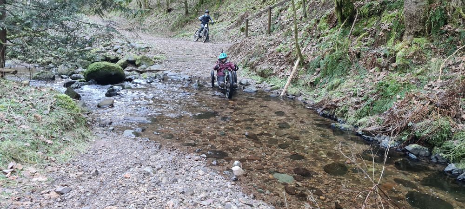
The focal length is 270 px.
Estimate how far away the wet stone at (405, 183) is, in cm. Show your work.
Endpoints: (393, 179), (417, 187)
Physical size ~ 37.1 cm
Apparent size = sqrt((417 - 393)**2 + (187 - 179)**2) = 25 px
Distance from the camera = focal length * physical size / apparent size = 270 * 37.1 / 25 = 400.7 cm
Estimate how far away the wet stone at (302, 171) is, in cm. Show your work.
Endpoints: (293, 169), (311, 175)
Physical size ~ 30.0 cm
Apparent size = sqrt((311 - 293)**2 + (175 - 169)**2) = 19 px
Distance from the camera = focal length * physical size / apparent size = 270 * 30.0 / 19 = 426.3 cm
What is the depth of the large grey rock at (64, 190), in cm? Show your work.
Endpoints: (55, 190), (71, 189)
Physical size ~ 18.9 cm
Apparent size = sqrt((71 - 55)**2 + (190 - 189)**2) = 16 px
Distance from the camera = focal length * physical size / apparent size = 270 * 18.9 / 16 = 318.9 cm
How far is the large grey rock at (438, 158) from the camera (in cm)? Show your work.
Endpoints: (430, 157), (446, 160)
Physical size ~ 27.9 cm
Apparent size = sqrt((446 - 430)**2 + (160 - 157)**2) = 16 px
Distance from the camera = focal length * physical size / apparent size = 270 * 27.9 / 16 = 470.8 cm
